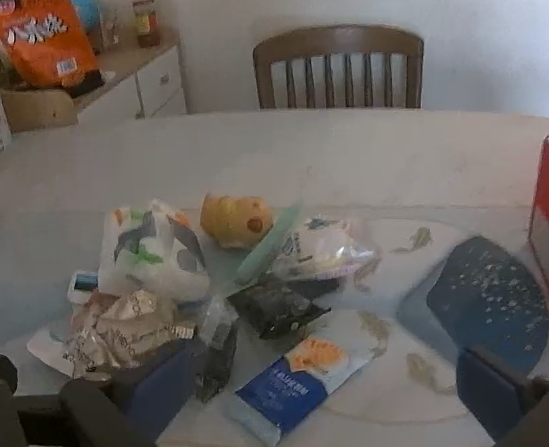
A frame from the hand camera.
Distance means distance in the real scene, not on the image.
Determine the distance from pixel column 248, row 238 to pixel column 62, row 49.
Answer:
Roughly 665 mm.
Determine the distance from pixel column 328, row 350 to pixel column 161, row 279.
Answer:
Roughly 143 mm.
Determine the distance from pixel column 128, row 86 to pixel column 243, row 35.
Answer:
Roughly 418 mm.
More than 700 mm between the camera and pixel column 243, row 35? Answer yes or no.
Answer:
Yes.
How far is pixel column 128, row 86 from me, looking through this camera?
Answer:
Roughly 1100 mm.
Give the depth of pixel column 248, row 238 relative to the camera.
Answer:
Roughly 451 mm.
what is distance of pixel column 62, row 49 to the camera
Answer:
Roughly 863 mm.
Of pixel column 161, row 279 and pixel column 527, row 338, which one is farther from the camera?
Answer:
Pixel column 161, row 279.
